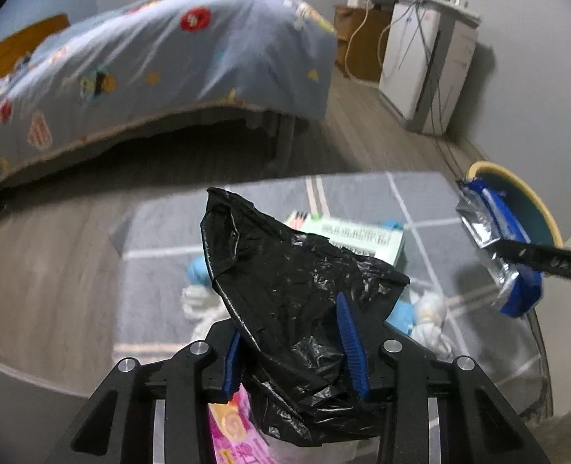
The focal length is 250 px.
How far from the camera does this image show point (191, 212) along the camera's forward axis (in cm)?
32.3

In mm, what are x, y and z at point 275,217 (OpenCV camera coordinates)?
(-13, -19, 321)

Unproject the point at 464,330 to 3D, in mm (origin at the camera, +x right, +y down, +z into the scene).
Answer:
(207, 114, 221)

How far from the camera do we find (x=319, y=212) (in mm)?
328

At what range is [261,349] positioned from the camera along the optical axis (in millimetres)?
87

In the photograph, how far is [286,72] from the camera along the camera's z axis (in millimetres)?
503

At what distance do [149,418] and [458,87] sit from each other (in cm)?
123.8

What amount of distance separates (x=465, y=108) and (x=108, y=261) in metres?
1.438

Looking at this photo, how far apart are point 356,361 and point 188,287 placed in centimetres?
22.9

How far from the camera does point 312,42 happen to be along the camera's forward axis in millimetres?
471

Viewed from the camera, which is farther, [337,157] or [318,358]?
[337,157]

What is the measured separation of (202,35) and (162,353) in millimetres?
638

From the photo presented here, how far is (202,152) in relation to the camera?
791 mm

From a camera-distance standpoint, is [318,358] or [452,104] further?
[452,104]

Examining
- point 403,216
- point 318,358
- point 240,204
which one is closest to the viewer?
point 318,358

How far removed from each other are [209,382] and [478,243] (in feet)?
0.806

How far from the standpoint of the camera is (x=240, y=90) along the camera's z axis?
1.671 feet

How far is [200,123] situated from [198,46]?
0.229 metres

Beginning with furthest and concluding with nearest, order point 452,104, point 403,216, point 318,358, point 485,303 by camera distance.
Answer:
point 452,104 > point 403,216 > point 485,303 > point 318,358

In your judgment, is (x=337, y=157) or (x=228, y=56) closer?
(x=228, y=56)

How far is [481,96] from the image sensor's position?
2.295 ft

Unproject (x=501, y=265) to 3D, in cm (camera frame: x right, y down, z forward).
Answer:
(19.5, 2.9, 16.4)

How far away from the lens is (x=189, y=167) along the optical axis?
0.744 metres
